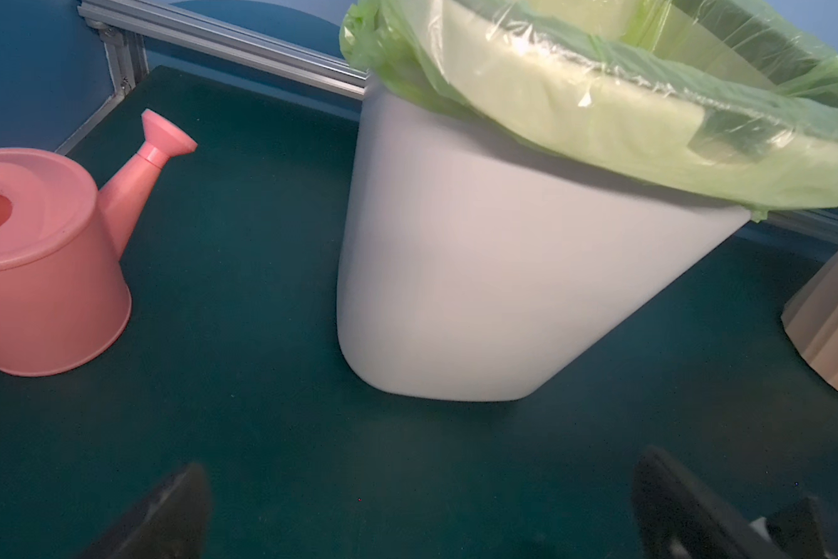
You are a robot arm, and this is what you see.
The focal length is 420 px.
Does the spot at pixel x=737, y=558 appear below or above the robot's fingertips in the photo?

below

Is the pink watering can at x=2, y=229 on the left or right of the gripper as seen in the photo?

left

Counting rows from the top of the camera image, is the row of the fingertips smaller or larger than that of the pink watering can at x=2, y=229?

larger

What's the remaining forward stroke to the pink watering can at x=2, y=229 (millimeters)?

153 mm

